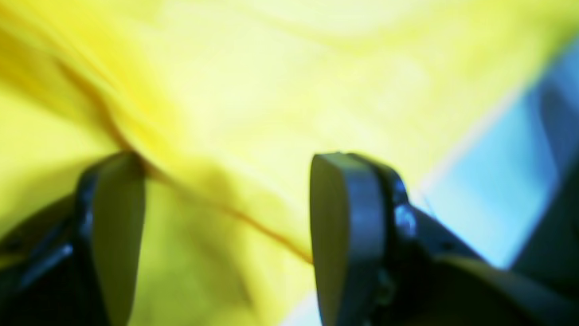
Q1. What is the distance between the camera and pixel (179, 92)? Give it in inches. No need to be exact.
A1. 5 inches

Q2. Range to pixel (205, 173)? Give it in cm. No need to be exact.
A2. 14 centimeters

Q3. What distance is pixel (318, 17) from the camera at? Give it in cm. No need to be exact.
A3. 17 centimeters

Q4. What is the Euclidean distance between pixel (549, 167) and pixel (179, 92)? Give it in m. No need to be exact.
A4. 0.22 meters

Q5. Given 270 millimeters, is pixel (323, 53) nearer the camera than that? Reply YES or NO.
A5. YES

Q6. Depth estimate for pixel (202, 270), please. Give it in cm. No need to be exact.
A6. 14 centimeters

